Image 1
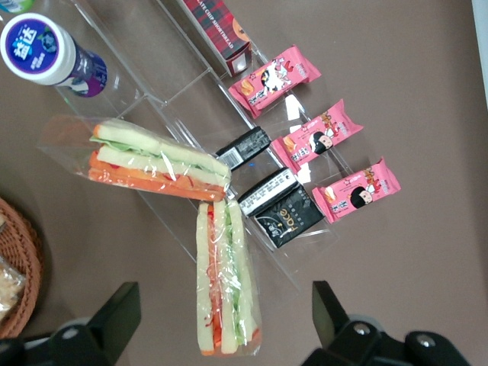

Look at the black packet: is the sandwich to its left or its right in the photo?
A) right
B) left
B
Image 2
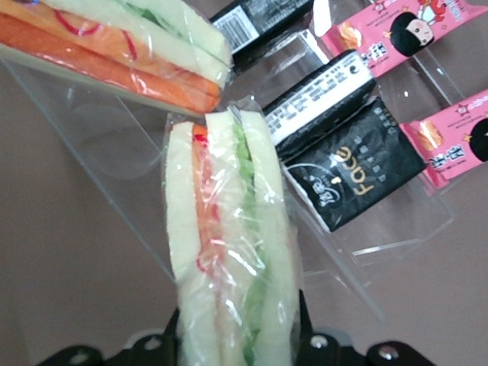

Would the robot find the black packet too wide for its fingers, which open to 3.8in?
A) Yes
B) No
B
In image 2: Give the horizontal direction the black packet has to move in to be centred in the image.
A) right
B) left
B
